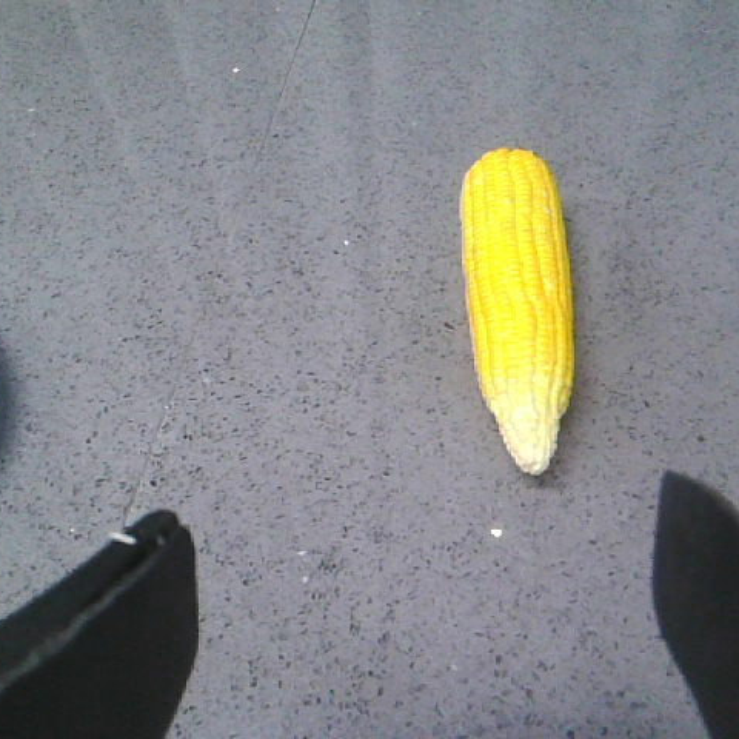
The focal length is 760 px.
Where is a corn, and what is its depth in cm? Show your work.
Location: (514, 254)
Opposite edges: (468, 316), (572, 307)
Span in pixels = sqrt((572 - 468)**2 + (316 - 307)**2) = 104 px
Actual span ~ 4.6 cm
Depth = focal length * actual span / span in pixels = 760 * 4.6 / 104 = 33.6 cm
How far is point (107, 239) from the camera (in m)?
0.41
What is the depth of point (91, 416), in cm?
33.6
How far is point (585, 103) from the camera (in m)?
0.50
